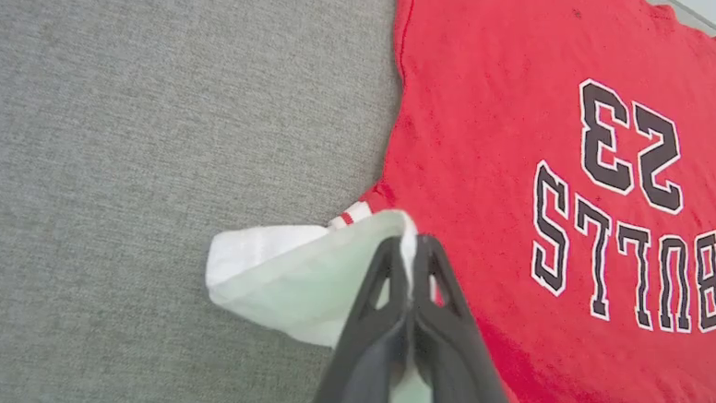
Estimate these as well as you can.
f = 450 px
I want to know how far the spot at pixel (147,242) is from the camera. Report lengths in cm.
16.8 centimeters
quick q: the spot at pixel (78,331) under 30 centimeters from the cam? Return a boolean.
true
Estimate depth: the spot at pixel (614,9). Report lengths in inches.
14.0 inches
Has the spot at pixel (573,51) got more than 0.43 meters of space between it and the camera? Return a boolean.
false
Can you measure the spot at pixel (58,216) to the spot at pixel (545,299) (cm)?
20.5 centimeters
